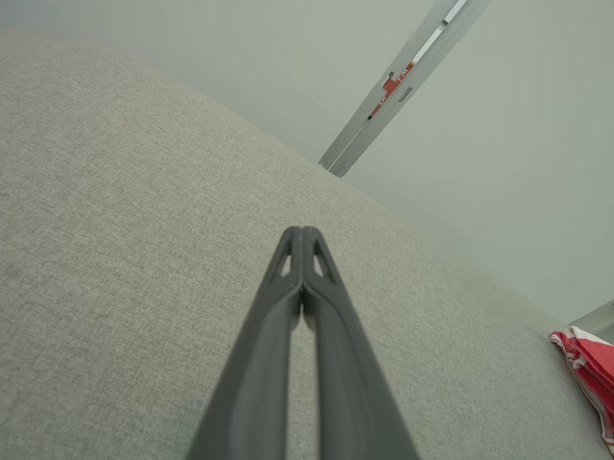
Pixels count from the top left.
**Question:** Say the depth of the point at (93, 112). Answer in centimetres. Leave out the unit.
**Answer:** 25.8

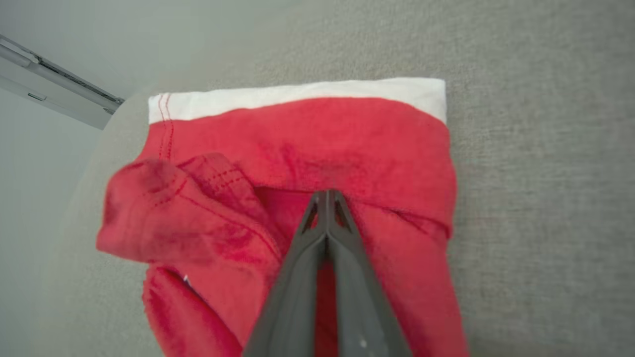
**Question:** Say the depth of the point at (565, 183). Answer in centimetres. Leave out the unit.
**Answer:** 8.9

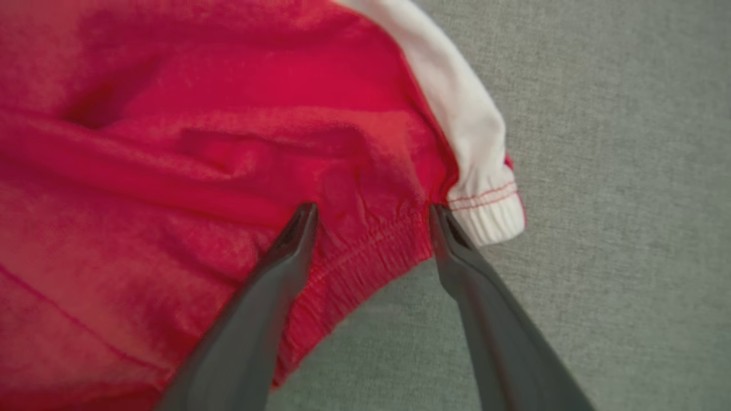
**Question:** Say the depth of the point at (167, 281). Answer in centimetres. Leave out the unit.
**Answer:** 9.9

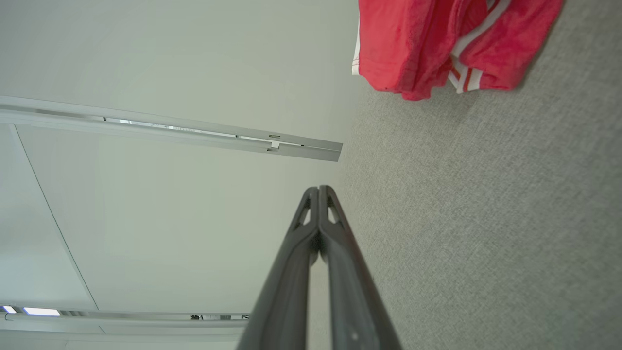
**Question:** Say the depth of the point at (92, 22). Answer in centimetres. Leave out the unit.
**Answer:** 56.6

